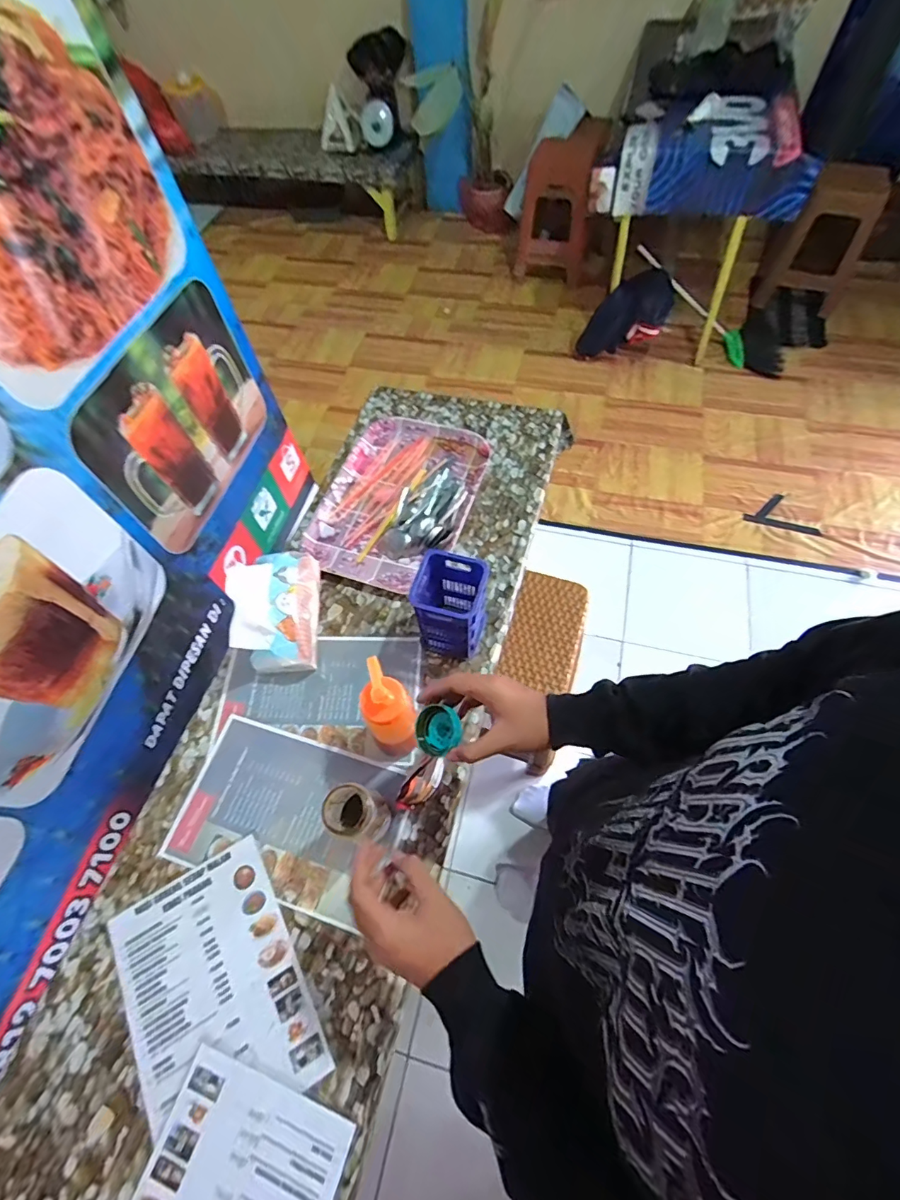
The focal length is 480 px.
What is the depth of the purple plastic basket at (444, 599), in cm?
77.5
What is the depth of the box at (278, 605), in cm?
80.7
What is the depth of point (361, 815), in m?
0.611
